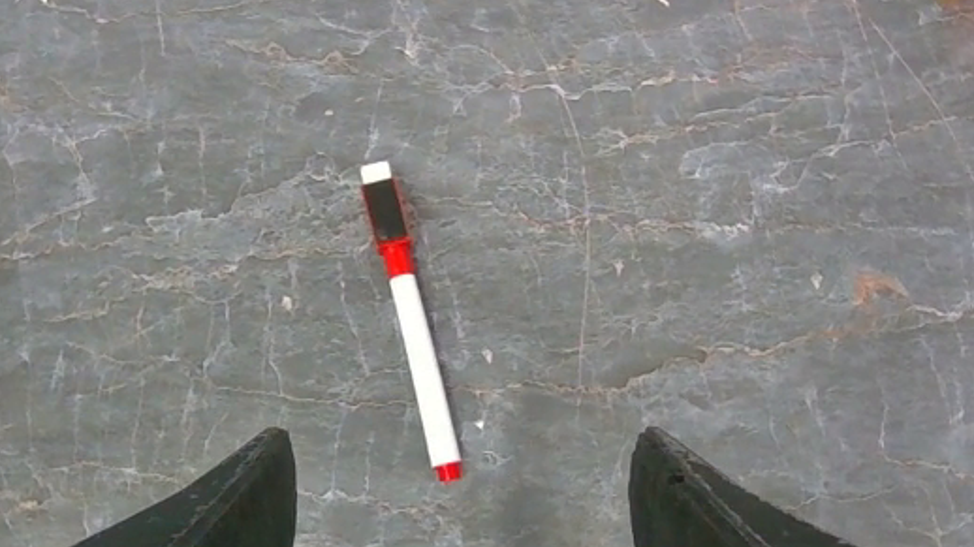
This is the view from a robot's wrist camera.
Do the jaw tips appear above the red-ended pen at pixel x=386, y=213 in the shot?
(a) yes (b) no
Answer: (b) no
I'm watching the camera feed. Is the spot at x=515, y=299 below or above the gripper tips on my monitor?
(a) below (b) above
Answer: (b) above
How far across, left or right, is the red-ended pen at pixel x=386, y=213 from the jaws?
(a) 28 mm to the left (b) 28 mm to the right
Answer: (a) 28 mm to the left
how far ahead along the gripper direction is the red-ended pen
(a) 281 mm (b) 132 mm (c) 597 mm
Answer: (b) 132 mm
